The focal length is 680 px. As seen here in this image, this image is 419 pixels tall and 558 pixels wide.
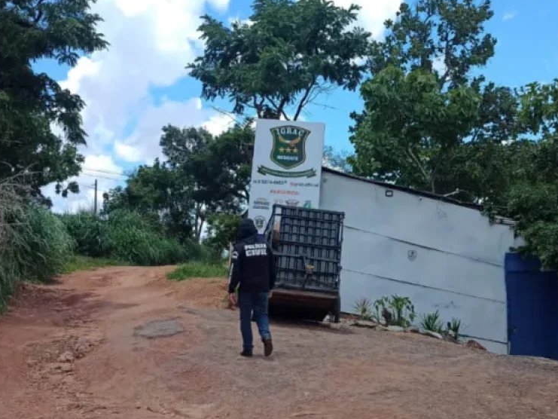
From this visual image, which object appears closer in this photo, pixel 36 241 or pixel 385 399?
pixel 385 399

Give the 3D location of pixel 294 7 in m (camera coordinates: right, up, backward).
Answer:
(0.66, 8.73, -29.33)

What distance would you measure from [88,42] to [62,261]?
16.7 ft

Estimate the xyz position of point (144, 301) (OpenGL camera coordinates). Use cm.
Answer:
(-282, -193, -1420)

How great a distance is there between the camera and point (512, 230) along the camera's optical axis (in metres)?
16.2

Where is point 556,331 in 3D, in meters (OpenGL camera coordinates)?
(6.70, -2.94, -16.13)

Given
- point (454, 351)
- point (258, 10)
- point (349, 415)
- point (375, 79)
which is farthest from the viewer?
point (258, 10)

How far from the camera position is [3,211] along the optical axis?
11.2 metres

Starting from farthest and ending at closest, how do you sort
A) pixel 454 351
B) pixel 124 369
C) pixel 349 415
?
pixel 454 351 > pixel 124 369 > pixel 349 415

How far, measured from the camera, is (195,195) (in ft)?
112

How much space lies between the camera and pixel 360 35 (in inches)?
1146

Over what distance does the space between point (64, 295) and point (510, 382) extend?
1022 cm

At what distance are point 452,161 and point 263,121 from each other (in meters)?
7.97

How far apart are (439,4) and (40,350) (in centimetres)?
1972

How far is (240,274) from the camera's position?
26.8ft

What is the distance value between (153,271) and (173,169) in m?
16.9

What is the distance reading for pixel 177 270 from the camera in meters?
18.7

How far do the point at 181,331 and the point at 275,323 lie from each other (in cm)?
251

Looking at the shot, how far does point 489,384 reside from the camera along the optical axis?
7.36m

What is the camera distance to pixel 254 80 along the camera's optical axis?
27328 millimetres

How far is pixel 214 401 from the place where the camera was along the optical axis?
646 centimetres

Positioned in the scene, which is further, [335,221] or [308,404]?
[335,221]
